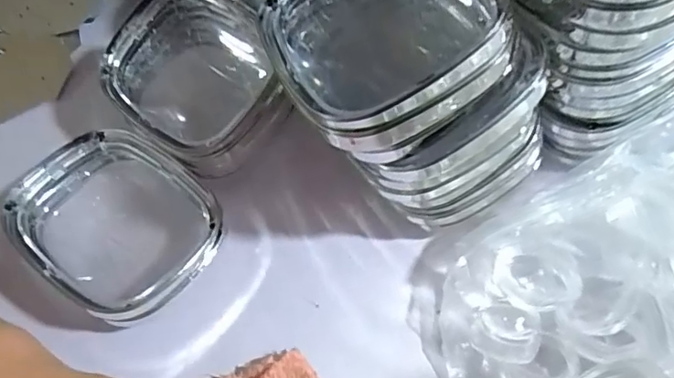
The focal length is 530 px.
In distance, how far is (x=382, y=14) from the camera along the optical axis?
311 millimetres

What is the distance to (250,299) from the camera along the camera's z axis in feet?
1.064

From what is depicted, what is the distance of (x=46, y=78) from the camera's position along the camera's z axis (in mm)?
403

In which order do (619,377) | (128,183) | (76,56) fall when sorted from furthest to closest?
(76,56) > (128,183) > (619,377)

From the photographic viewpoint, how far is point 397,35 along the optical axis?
31.6 centimetres

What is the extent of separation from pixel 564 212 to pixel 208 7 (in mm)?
259

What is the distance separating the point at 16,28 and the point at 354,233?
0.334m

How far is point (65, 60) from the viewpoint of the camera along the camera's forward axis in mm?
418

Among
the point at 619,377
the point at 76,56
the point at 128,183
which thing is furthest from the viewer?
the point at 76,56

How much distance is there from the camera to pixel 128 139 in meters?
0.332

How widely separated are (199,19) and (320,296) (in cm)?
21.0

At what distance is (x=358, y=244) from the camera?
348 mm

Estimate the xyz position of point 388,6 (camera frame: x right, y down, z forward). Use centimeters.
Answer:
(2.8, -10.3, 30.9)

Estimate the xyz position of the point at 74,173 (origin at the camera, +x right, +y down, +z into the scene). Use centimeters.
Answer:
(-16.9, -1.0, 32.8)

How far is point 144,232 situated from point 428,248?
18.5 centimetres

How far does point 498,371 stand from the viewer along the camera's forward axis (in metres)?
0.306

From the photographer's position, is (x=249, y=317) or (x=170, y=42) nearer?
(x=249, y=317)

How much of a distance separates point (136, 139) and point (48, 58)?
0.157 meters

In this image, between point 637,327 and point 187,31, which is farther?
point 187,31

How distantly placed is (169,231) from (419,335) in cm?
16.9

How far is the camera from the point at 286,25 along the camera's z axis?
293 millimetres

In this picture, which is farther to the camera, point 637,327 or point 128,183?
point 128,183

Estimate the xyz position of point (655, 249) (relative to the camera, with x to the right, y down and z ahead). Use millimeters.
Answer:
(172, 33, 313)
